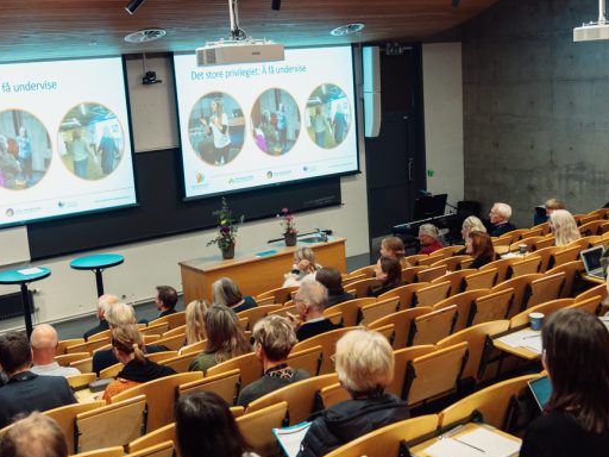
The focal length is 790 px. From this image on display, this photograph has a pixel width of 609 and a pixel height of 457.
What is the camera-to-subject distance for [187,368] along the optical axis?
17.6ft

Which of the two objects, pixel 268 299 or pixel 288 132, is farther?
pixel 288 132

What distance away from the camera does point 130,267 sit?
1116 centimetres

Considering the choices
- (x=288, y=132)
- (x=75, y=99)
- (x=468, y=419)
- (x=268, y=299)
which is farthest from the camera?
(x=288, y=132)

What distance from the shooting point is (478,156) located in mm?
14782

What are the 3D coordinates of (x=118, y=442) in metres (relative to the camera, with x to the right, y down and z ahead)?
(-1.06, 1.21, 4.48)

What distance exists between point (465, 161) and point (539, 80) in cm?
217

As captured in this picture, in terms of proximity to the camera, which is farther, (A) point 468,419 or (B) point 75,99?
(B) point 75,99

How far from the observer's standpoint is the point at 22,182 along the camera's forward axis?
1023 centimetres

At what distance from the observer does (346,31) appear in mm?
11650

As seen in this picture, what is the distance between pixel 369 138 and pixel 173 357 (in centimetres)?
894

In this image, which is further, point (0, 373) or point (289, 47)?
point (289, 47)

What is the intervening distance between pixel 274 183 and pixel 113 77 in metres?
3.03

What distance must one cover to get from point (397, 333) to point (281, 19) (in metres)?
5.72

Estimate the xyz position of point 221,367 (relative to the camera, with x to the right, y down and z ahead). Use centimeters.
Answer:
(-50, 83, 474)

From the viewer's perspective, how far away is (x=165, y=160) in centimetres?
1136

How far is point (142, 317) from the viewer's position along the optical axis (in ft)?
34.9

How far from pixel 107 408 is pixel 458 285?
12.4ft

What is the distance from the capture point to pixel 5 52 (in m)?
9.35

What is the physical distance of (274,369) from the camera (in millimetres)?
4301

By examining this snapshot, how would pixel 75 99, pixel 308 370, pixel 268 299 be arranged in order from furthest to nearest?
pixel 75 99 > pixel 268 299 > pixel 308 370

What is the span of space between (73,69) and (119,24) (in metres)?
1.75

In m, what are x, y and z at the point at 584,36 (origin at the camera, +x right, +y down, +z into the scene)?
(2.90, -1.99, 8.29)
